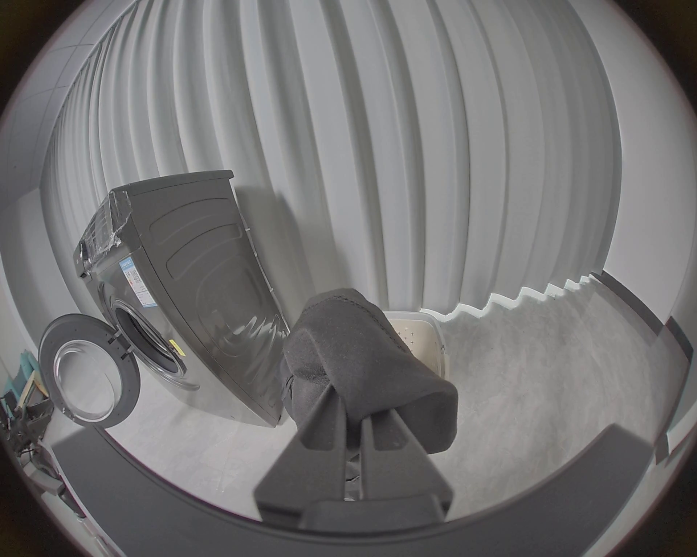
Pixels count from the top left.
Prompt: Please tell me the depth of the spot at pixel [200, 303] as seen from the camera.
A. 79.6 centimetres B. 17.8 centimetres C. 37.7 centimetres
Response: C

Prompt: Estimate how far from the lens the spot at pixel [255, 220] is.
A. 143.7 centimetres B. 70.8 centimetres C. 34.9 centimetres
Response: B

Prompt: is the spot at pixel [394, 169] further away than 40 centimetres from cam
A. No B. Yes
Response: B

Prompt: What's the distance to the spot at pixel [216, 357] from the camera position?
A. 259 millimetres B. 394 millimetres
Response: B

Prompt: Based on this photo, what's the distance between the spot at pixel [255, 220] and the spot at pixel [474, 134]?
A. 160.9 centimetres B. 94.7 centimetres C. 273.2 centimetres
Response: B

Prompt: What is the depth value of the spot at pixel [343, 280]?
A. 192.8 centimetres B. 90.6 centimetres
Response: B

